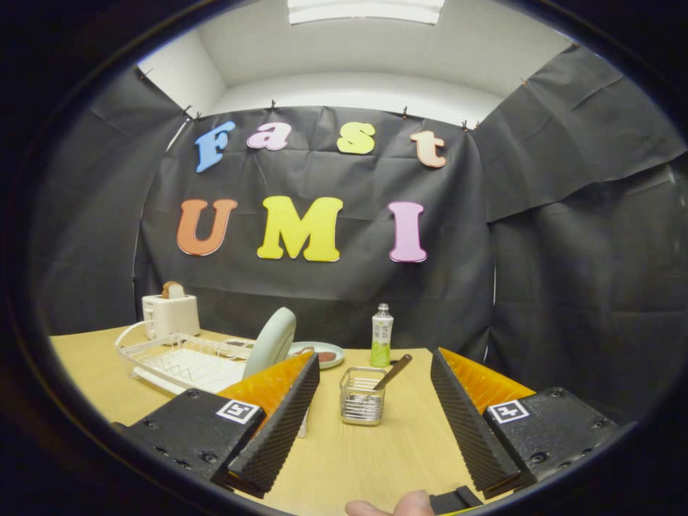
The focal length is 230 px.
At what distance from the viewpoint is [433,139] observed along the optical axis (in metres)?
1.085

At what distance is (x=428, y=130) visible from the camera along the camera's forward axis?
1102mm

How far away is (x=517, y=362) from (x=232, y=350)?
3.295 ft

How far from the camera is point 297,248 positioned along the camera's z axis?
0.930 metres

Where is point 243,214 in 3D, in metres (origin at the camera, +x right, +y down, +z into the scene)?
(-0.451, -0.218, 0.939)

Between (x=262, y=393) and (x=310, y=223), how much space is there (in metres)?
0.904

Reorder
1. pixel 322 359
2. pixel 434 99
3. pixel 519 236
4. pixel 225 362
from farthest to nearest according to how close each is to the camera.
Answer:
pixel 434 99 > pixel 519 236 > pixel 322 359 > pixel 225 362

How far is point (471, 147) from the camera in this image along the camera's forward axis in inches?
41.25

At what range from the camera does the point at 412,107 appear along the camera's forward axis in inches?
44.68

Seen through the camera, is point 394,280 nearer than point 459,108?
Yes

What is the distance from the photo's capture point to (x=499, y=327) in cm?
78.4

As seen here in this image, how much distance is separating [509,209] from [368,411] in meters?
1.008

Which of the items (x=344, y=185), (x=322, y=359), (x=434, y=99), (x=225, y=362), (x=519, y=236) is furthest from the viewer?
(x=434, y=99)

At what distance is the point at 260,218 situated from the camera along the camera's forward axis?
0.946 meters

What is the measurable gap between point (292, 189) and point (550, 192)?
1.065 m

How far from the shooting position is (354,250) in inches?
36.95

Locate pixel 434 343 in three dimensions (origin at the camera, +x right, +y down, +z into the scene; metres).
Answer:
(0.374, 0.419, 0.862)

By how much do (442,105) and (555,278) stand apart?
1.432 m

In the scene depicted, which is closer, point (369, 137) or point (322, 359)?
point (322, 359)

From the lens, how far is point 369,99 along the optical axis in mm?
1125

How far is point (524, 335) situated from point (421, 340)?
438 mm

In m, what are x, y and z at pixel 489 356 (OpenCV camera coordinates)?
(0.644, 0.519, 0.800)

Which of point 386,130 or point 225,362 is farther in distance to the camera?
point 386,130
